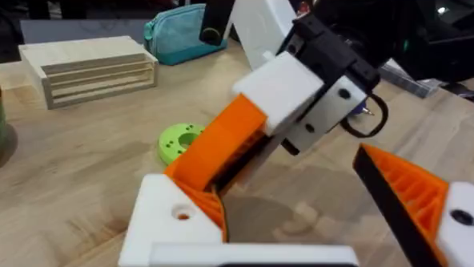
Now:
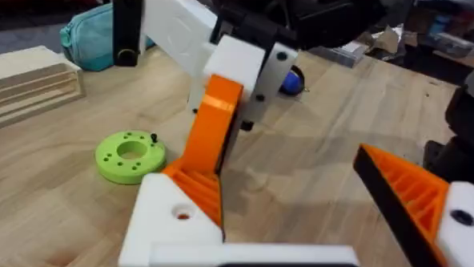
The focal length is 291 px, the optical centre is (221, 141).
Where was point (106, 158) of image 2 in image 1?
[168, 144]
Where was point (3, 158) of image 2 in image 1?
[82, 128]
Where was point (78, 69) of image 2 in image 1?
[155, 60]
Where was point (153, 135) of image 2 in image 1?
hidden
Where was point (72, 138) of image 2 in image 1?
[140, 121]
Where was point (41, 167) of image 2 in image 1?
[111, 142]
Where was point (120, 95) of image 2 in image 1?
[186, 90]
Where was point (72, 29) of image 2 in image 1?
[155, 24]
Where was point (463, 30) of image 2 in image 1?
out of view
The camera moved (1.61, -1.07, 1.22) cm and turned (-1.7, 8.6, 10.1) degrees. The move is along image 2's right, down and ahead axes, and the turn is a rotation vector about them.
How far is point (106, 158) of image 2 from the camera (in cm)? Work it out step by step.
In image 1: (168, 144)
Lens distortion: small
Corrected for the turn = (168, 144) rotated by (1.7, -8.6, -10.1) degrees = (122, 149)
Parallax in x = 122 - 106 = 16 px
Pixels from centre = 122 - 221 = -99 px
Depth = (focal length * move right - pixels from centre * move ahead) / parallax = (291 * 1.61 - (-99) * 1.22) / 16 = (468.51 - (-120.78)) / 16 = 589.29 / 16 = 36.8 cm
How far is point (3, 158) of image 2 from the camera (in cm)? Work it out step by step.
In image 1: (82, 128)
Lens distortion: small
Corrected for the turn = (82, 128) rotated by (1.7, -8.6, -10.1) degrees = (23, 149)
Parallax in x = 23 - 3 = 20 px
Pixels from centre = 23 - 221 = -198 px
Depth = (focal length * move right - pixels from centre * move ahead) / parallax = (291 * 1.61 - (-198) * 1.22) / 20 = (468.51 - (-241.56)) / 20 = 710.07 / 20 = 35.5 cm
